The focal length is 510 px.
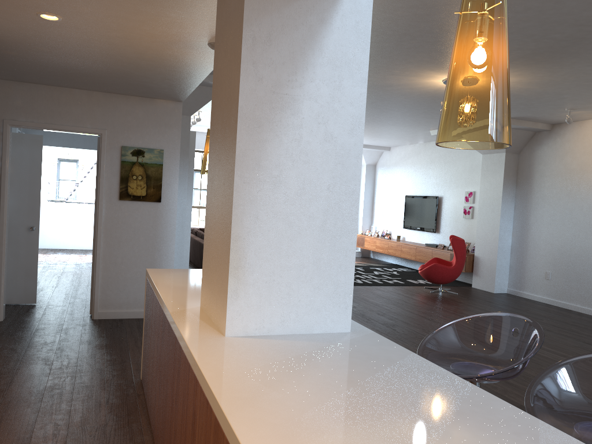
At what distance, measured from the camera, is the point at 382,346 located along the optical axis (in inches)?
87.0

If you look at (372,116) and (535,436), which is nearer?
(535,436)

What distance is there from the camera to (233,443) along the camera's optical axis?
4.34 feet

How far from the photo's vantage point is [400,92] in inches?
272

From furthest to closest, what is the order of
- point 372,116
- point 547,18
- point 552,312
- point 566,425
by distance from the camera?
point 372,116 > point 552,312 > point 547,18 > point 566,425

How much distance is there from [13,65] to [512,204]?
318 inches

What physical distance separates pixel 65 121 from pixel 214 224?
3783 millimetres

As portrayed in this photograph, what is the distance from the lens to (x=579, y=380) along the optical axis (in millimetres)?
1830

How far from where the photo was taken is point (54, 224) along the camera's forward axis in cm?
1166

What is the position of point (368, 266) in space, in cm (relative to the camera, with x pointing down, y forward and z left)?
(104, 1210, -171)

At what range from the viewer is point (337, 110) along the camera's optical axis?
2.32m

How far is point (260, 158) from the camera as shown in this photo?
7.23ft

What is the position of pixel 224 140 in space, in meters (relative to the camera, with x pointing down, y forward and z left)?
(-0.38, 2.38, 0.33)

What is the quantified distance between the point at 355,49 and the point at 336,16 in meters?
0.17

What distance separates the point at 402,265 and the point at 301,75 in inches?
429

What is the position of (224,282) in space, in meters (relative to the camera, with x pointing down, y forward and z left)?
(0.27, 2.26, 0.32)

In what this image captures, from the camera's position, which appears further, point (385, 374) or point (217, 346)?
point (217, 346)

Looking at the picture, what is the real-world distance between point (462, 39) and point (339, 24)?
4.53 ft

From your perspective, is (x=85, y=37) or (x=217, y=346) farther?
(x=85, y=37)

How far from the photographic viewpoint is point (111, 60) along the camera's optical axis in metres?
4.17

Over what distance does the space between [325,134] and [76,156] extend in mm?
26875

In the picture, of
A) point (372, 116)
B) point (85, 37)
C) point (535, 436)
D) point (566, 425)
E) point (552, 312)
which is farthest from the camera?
point (372, 116)

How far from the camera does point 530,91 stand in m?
6.35
